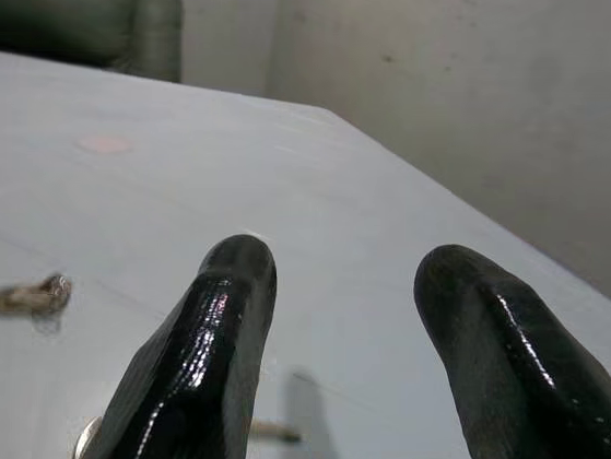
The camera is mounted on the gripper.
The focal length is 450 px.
The surface at (77, 155) is farther from the camera than the surface at (293, 456) by 8.8 in.
With the surface at (54, 449) set to zero depth, the surface at (444, 140) sits at 26.8 in.
The range from the camera to the surface at (198, 235) is 12.1 in.
The real-world distance between the surface at (54, 449) and the surface at (198, 235) is approximately 6.8 in.
In the real scene, the surface at (293, 456) and the surface at (77, 155) are separated by 13.0 in, point to point.
